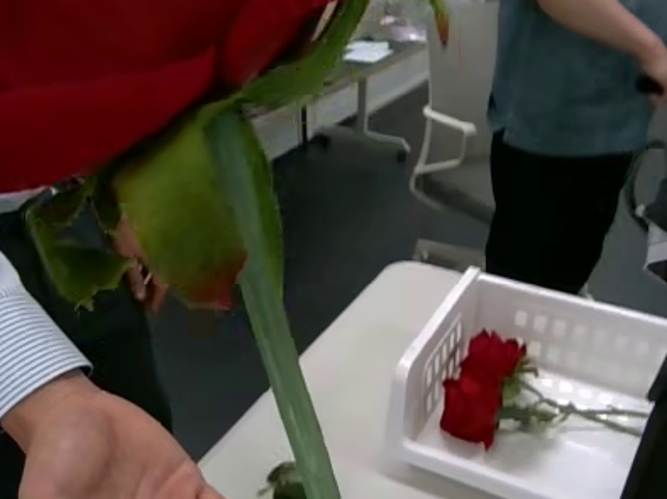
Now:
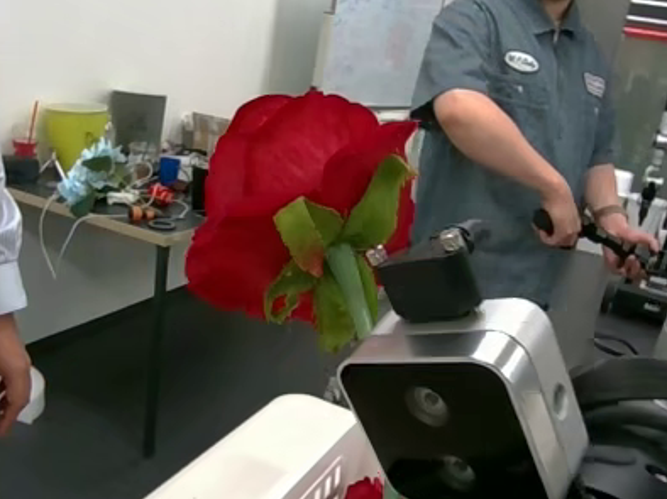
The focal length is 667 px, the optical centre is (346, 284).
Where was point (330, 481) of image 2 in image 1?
[454, 336]
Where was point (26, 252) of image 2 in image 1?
hidden
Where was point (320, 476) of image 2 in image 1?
[446, 332]
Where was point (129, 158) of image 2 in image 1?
hidden
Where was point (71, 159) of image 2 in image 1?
hidden
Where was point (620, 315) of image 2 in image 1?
out of view
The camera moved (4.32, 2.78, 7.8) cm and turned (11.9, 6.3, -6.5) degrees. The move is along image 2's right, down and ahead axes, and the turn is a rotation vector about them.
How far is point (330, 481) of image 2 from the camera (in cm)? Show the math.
In image 1: (454, 336)
Lens distortion: small
With the camera's turn undone = (454, 336) rotated by (-11.9, -6.3, 6.5) degrees = (368, 486)
Disparity in x = 368 - 330 = 38 px
Pixels from centre = 368 - 346 = 22 px
Depth = (focal length · move right - pixels from centre · move ahead) / disparity = (667 · 4.32 - 22 · 7.8) / 38 = (2881.44 - 171.6) / 38 = 2709.84 / 38 = 71.3 cm
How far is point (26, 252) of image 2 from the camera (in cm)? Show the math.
In image 1: hidden, so can't triangulate
Estimated depth ≈ 238.7 cm
